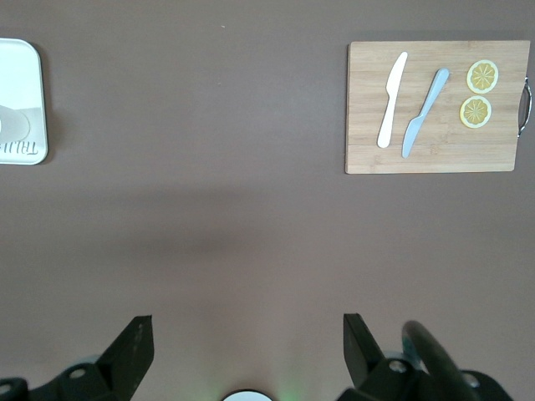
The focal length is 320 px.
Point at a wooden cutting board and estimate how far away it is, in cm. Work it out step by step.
Location: (448, 146)
Opposite edges: (347, 107), (518, 107)
Apparent size = 518 - 347 = 171 px
Real size ~ 33.0 cm
Depth = focal length * real size / apparent size = 320 * 33.0 / 171 = 61.8 cm
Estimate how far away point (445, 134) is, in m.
0.614
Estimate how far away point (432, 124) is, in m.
0.610
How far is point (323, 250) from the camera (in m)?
0.659
